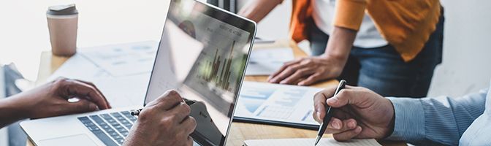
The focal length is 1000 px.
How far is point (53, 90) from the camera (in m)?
2.073
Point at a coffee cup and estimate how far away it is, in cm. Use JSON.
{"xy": [63, 29], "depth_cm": 244.9}
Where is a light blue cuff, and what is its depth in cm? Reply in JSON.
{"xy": [408, 120], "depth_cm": 198.4}
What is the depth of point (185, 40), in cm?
197.5
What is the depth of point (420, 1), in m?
2.552
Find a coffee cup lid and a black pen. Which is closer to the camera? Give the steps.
Coffee cup lid: at (62, 9), depth ≈ 243.6 cm
Black pen: at (139, 110), depth ≈ 184.8 cm
Comparison: 184.8 < 243.6
Closer: black pen
